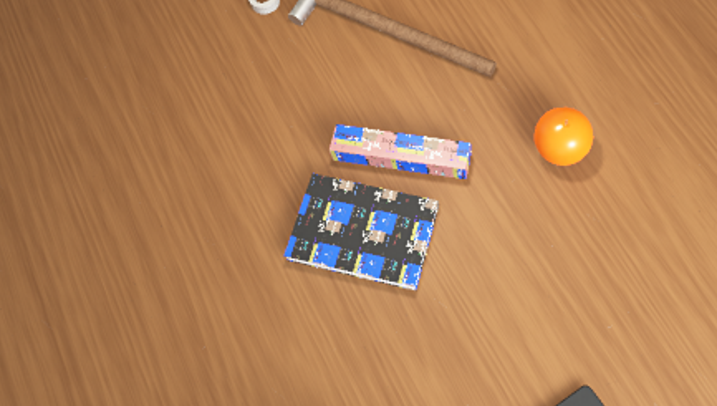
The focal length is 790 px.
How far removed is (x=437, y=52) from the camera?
1213 millimetres

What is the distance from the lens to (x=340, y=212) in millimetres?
1136

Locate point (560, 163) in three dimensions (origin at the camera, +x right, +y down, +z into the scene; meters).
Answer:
(0.287, -0.057, 1.095)

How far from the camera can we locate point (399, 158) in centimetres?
113.5

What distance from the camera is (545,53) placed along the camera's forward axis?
3.952 feet

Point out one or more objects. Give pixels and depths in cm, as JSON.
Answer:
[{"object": "book", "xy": [363, 231], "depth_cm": 112.0}, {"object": "hammer", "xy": [381, 24], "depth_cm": 124.0}, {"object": "box", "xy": [401, 151], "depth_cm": 113.8}]

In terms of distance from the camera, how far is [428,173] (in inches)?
45.53

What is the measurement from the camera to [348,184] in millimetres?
1150

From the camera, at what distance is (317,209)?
45.02 inches

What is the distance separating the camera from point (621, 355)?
1021mm
